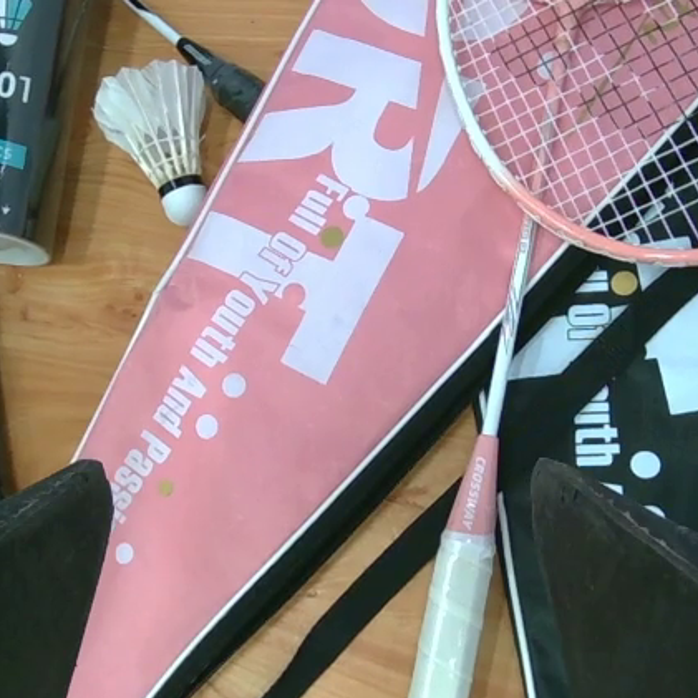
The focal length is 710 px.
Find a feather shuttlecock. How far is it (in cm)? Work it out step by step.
Pixel: (150, 100)
Endpoints: (109, 142), (199, 143)
Span in pixels = sqrt((199 - 109)^2 + (143 - 142)^2) = 90 px
Physical span ≈ 5.0 cm
Distance = focal length * physical span / span in pixels = 710 * 5.0 / 90 = 39.4 cm
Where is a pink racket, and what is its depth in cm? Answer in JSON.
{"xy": [647, 128], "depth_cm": 32.3}
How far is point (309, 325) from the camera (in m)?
0.34
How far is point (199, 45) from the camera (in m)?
0.42
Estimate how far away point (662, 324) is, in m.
0.32
